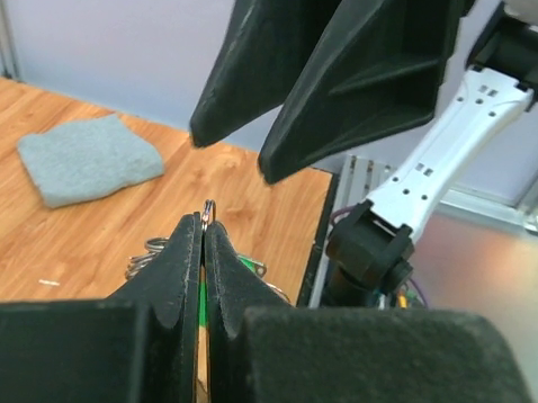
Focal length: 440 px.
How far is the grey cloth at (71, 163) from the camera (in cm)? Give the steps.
Real span ≈ 18.9 cm
Edges: (30, 177), (144, 140)
Apparent span = √((144 - 30)² + (177 - 140)²) = 120 px
Distance from the camera = focal length · real span / apparent span = 440 · 18.9 / 120 = 69.3 cm
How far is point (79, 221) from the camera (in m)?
0.63
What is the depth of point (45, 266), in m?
0.57
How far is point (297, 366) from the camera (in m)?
0.03
